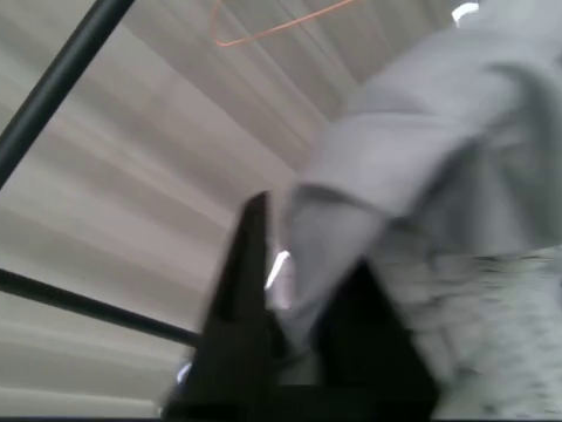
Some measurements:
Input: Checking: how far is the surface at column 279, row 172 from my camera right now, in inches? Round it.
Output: 53 inches
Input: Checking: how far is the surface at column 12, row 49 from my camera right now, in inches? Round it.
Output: 30 inches
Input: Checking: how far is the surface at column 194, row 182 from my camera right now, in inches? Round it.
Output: 46 inches
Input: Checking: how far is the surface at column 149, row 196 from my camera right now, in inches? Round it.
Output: 43 inches
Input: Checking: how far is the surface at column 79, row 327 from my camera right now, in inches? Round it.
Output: 44 inches
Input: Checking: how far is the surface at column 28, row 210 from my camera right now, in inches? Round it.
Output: 36 inches
